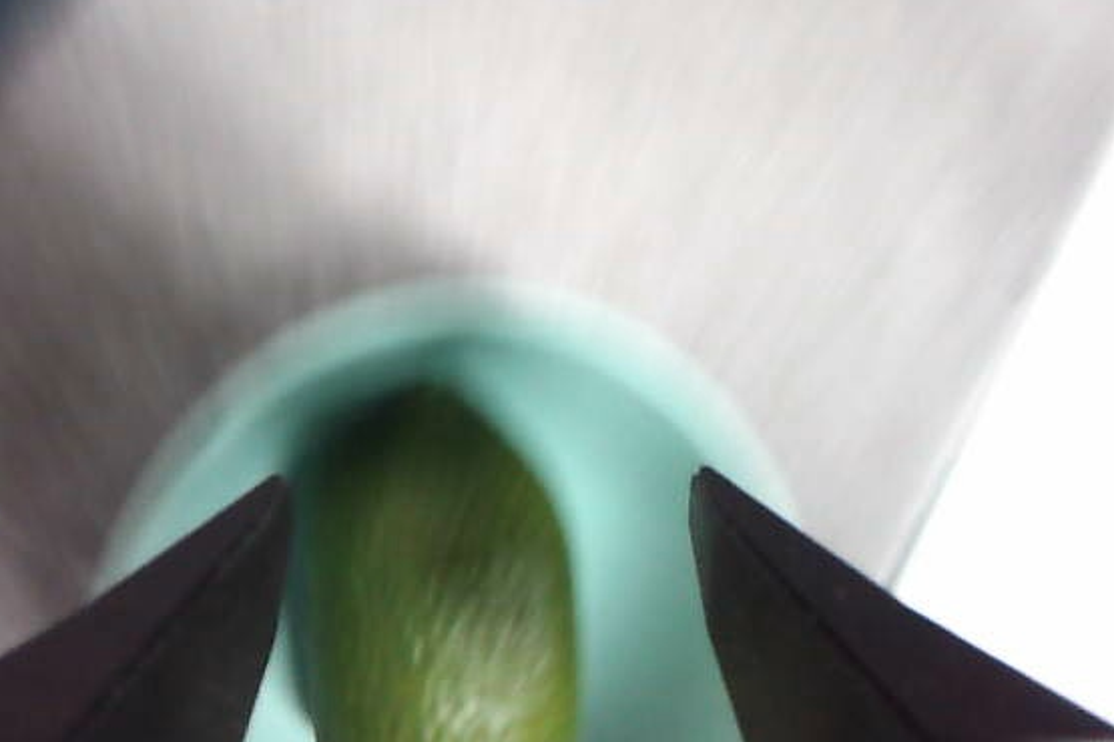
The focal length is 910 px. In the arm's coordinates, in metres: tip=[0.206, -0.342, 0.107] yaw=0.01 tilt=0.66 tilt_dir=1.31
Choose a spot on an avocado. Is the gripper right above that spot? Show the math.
Avocado: pixel (436, 624)
Going straight down, the gripper lands at: (459, 507)
Gap right in the image ~ -0.004 m
Gap up in the image ~ -0.019 m
Image right, in the arm's axes = (cos(yaw), sin(yaw)) = (cos(0.01), sin(0.01)) = (1.000, 0.010)
Image up, in the arm's axes = (-sin(yaw), cos(yaw)) = (-0.010, 1.000)
Move = gap right * image right + gap up * image up = -0.004 * (1.000, 0.010) + (-0.019) * (-0.010, 1.000) = (-0.004, -0.019) m
Goal = tip + move = (0.206, -0.342) + (-0.004, -0.019) = (0.202, -0.361) m
Length of the move = sqrt((-0.004)**2 + (-0.019)**2) = 0.019 m
Lined up (within 0.02 m)? 0.019 < 0.02, so yes
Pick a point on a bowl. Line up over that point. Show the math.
Bowl: pixel (611, 418)
Going straight down, the gripper lands at: (459, 507)
Gap right in the image ~ 0.037 m
Gap up in the image ~ 0.019 m
Image right, in the arm's axes = (cos(yaw), sin(yaw)) = (cos(0.01), sin(0.01)) = (1.000, 0.010)
Image up, in the arm's axes = (-sin(yaw), cos(yaw)) = (-0.010, 1.000)
Move = gap right * image right + gap up * image up = 0.037 * (1.000, 0.010) + 0.019 * (-0.010, 1.000) = (0.037, 0.019) m
Goal = tip + move = (0.206, -0.342) + (0.037, 0.019) = (0.243, -0.323) m
Length of the move = sqrt(0.037**2 + 0.019**2) = 0.042 m
Lined up to begin with (within 0.02 m)? 0.042 >= 0.02, so no
